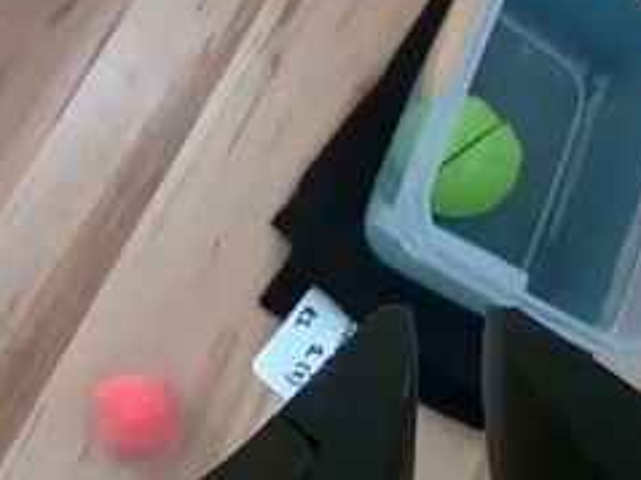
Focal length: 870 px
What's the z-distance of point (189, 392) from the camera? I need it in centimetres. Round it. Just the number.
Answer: 34
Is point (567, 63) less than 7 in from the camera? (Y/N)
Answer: N
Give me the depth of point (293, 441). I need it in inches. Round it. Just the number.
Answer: 3
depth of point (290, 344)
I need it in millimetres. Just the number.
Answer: 357
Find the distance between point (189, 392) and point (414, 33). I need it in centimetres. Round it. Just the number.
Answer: 19
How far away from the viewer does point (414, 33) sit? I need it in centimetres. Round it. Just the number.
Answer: 40
